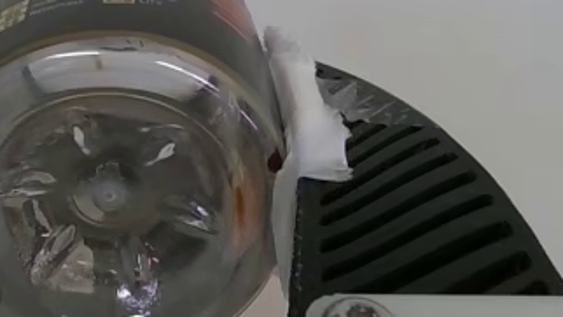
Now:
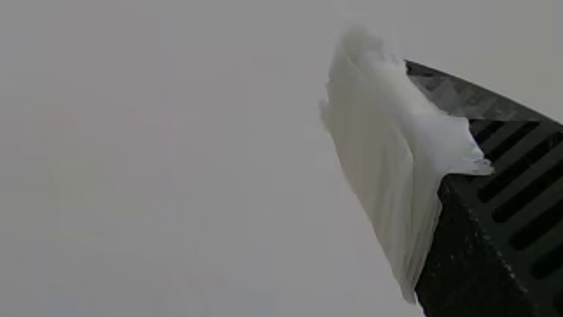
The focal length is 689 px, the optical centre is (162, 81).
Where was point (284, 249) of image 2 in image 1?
out of view
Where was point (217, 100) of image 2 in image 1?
out of view
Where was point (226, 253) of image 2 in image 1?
out of view
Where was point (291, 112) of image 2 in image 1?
out of view
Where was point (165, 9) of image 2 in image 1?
out of view
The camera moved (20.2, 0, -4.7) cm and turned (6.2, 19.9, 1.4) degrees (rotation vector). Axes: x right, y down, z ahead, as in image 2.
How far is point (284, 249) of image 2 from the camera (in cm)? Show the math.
Match in image 1: out of view, so can't triangulate
Depth by eye ≈ 48.9 cm
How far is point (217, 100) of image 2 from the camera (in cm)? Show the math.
Match in image 1: out of view, so can't triangulate
Depth by eye ≈ 45.8 cm
